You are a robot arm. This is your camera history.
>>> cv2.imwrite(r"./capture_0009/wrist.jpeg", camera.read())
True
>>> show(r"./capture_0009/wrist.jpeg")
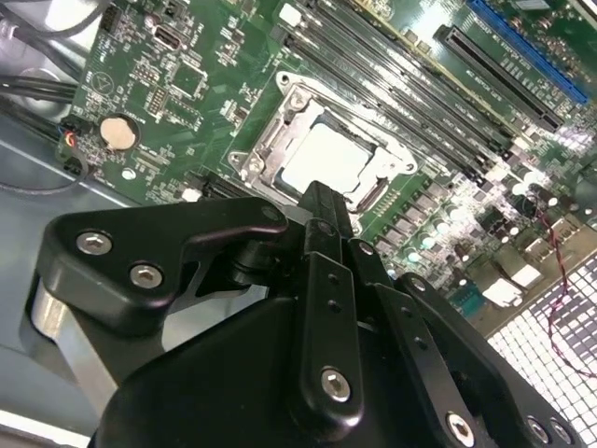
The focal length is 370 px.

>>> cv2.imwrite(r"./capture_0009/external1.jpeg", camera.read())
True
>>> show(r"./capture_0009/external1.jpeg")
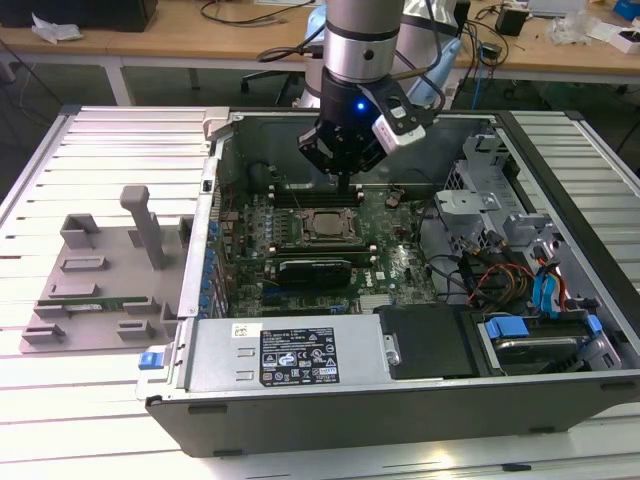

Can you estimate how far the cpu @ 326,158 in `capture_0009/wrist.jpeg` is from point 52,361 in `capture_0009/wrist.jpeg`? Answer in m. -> 0.178 m
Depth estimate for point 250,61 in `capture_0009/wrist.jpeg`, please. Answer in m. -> 0.206 m
